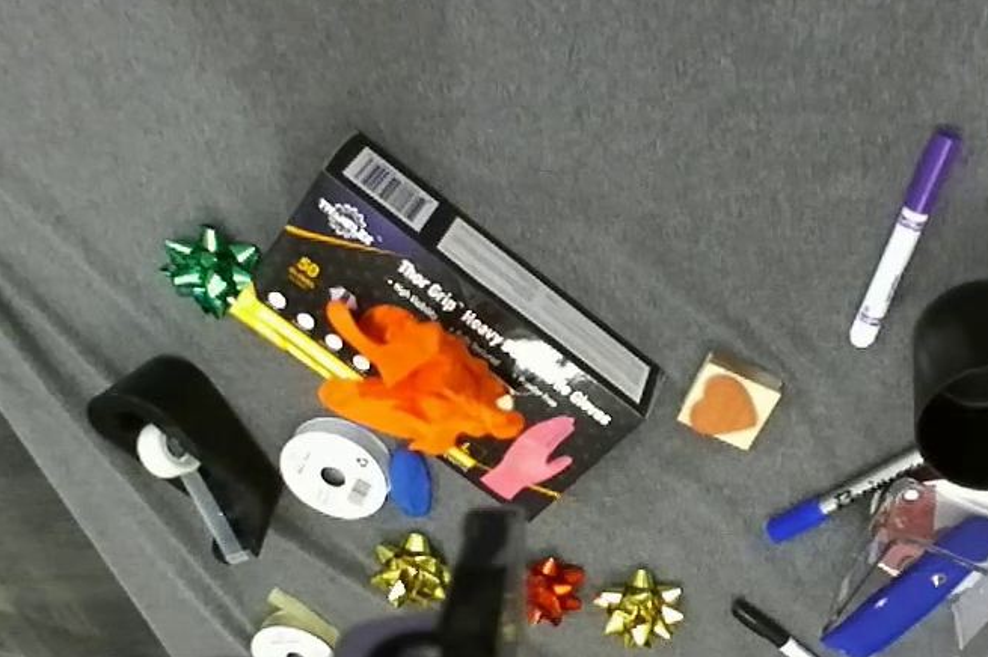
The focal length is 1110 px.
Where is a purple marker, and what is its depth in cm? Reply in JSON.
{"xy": [943, 149], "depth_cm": 60.2}
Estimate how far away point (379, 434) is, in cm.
82.4
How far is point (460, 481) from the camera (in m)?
0.843
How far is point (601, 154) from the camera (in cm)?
66.0
